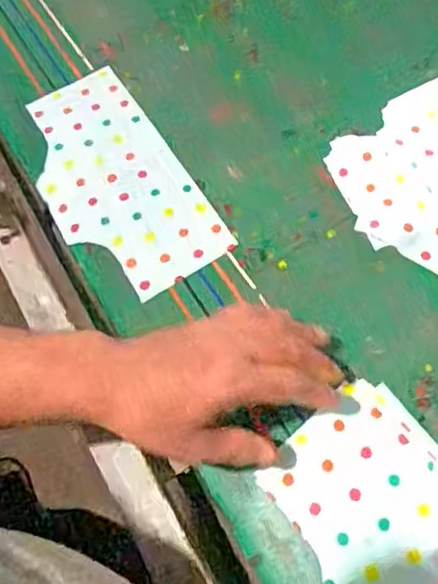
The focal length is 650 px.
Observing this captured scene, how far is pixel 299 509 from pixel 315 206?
0.889 ft

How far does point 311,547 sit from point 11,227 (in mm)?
410

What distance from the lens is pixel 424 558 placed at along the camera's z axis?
0.482 metres

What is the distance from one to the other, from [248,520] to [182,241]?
0.250 m

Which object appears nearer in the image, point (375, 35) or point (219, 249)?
point (219, 249)

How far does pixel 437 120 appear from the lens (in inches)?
25.33

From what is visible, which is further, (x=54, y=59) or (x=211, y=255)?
(x=54, y=59)

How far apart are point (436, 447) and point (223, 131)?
0.380m

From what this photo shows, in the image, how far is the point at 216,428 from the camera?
1.552 ft

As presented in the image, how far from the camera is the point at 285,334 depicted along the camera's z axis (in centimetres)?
48.6

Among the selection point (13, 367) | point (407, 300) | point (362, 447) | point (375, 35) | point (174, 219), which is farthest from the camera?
point (375, 35)

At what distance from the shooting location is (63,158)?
27.36 inches

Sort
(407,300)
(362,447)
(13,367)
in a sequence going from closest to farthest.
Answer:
(13,367) < (362,447) < (407,300)

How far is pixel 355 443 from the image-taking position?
1.709ft

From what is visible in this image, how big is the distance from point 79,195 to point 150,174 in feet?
0.249

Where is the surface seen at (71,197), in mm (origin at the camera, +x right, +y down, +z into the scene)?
(-152, -99, 673)

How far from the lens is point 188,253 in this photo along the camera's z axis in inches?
24.46

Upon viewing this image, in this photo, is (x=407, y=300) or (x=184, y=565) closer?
(x=184, y=565)

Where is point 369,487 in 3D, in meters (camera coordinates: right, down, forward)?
(0.114, 0.144, 0.508)

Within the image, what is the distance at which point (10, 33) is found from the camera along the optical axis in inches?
34.21

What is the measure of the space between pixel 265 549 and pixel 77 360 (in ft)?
0.660

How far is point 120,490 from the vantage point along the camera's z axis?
53.4 cm

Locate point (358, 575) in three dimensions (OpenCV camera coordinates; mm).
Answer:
(99, 196, 485)
